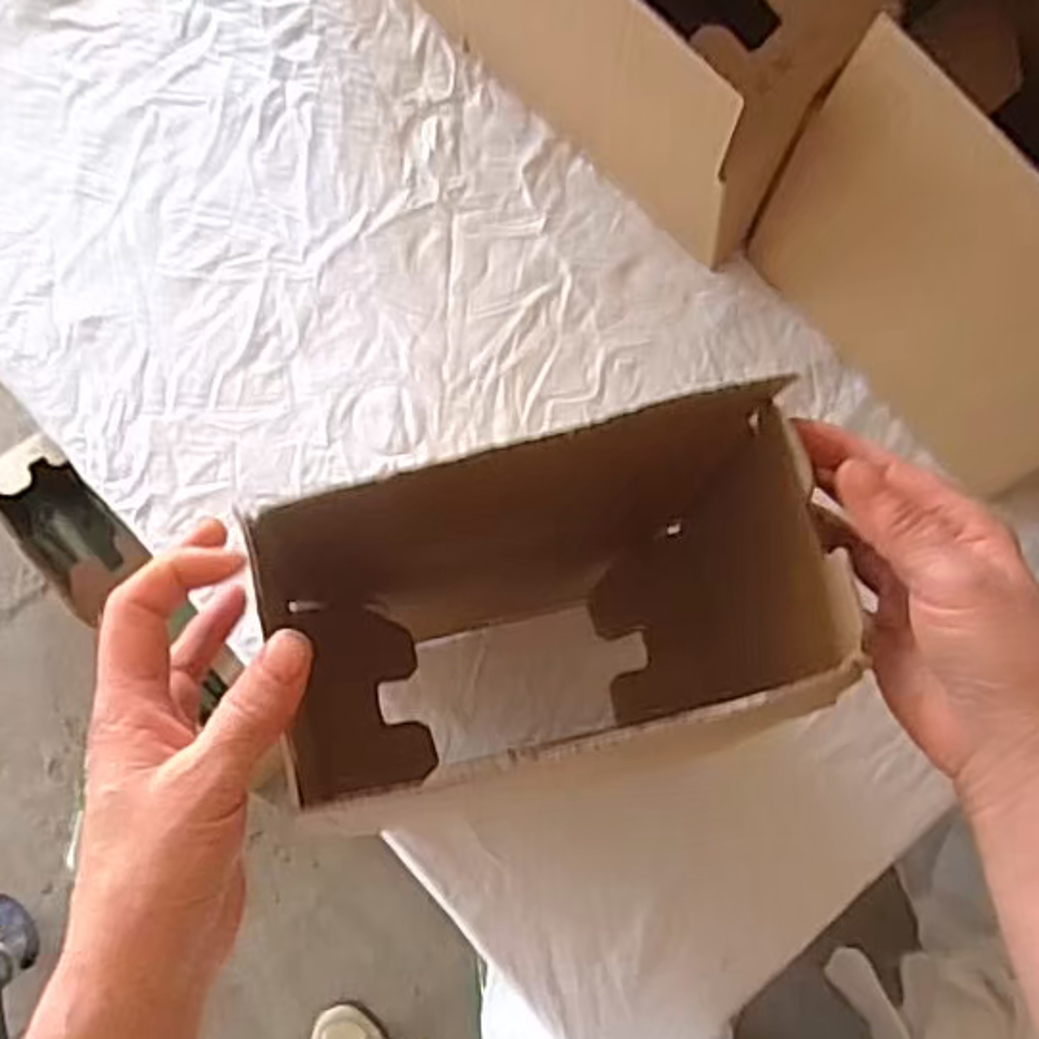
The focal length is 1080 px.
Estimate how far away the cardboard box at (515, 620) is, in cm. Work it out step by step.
Endpoints: (259, 632), (819, 520)
True span ≈ 28.1 cm
Span in pixels = √((819 − 259)² + (632 − 520)²) = 571 px
Distance from the camera = focal length × true span ÷ span in pixels = 1080 × 28.1 ÷ 571 = 53.1 cm
